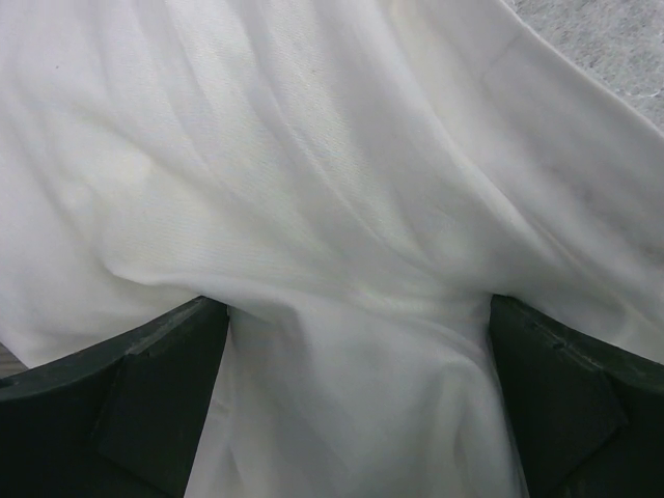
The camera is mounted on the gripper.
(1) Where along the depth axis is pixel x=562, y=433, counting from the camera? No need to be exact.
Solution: 9 cm
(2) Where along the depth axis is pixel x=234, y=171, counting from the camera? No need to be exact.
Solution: 15 cm
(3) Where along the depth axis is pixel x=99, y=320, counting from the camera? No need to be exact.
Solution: 15 cm
